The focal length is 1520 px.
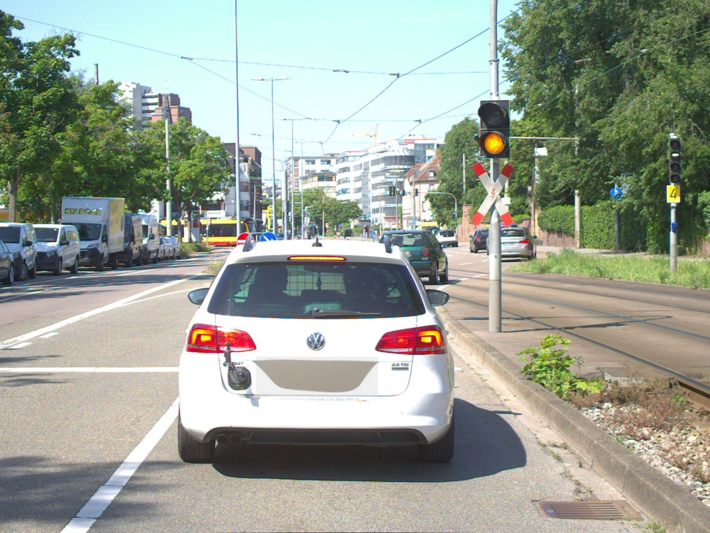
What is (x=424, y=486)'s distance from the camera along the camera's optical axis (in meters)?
9.18

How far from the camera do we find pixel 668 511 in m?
8.03

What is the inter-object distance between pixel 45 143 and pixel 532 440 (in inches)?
2003

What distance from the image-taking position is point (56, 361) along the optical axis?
57.3 ft

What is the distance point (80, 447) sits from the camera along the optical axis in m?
10.7

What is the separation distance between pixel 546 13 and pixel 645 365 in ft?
164

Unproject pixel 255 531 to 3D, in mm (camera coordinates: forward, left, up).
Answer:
(7774, 510, -1343)

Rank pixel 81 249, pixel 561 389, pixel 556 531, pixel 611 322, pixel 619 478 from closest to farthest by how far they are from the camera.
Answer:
pixel 556 531 → pixel 619 478 → pixel 561 389 → pixel 611 322 → pixel 81 249

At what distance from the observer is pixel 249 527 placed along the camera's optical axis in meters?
7.80

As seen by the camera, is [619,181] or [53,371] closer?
[53,371]

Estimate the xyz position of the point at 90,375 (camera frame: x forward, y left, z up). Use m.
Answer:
(15.86, 2.76, -1.13)

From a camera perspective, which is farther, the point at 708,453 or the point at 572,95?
the point at 572,95

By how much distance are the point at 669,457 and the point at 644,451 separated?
495 mm

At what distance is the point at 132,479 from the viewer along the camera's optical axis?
30.6 feet

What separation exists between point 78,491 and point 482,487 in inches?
95.7

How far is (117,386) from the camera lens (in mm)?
14796

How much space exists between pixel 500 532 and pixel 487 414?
4.89 m

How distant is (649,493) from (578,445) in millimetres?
2546

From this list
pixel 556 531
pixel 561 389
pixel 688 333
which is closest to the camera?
pixel 556 531

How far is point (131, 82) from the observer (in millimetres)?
78650

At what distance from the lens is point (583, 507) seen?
882 cm

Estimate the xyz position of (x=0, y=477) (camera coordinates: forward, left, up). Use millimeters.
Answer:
(9334, 2181, -1287)

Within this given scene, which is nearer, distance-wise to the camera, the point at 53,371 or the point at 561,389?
the point at 561,389
